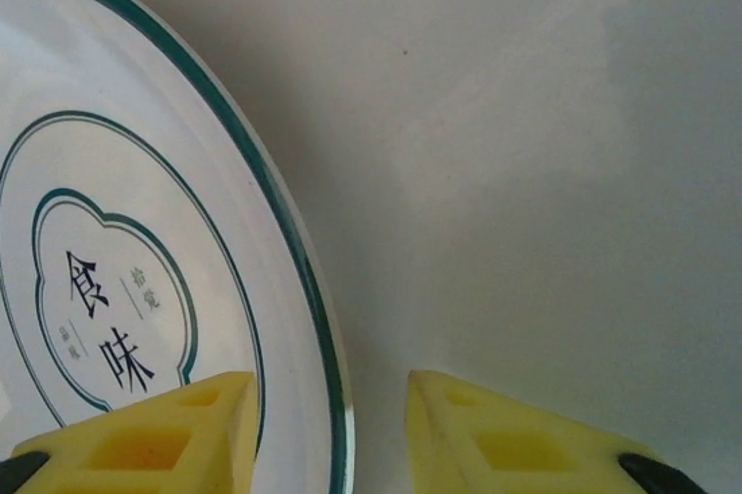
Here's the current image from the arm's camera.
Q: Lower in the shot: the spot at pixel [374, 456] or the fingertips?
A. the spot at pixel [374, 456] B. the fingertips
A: A
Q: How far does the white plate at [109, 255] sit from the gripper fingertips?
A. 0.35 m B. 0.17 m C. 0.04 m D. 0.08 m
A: D
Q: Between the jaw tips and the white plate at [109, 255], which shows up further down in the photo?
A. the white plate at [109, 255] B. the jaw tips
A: B
